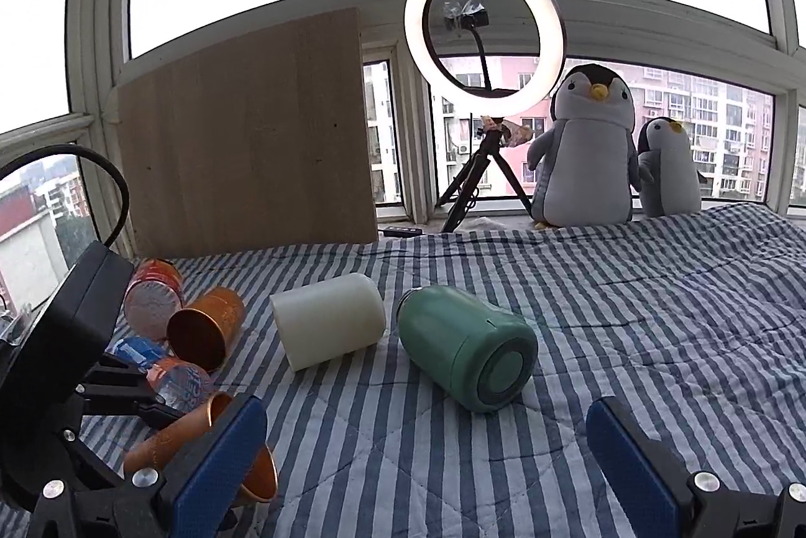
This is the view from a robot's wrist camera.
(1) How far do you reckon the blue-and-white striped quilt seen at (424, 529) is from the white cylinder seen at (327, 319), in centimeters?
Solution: Approximately 19.2 cm.
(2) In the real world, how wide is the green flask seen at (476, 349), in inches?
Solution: 2.7 in, roughly.
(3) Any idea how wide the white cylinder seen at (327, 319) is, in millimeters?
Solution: It's about 68 mm across.
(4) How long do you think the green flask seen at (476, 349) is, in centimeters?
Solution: I'd put the green flask seen at (476, 349) at 12.3 cm.
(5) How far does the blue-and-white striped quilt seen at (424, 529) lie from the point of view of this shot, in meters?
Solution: Close to 0.193 m.
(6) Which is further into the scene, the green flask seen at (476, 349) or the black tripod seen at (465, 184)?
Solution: The black tripod is more distant.
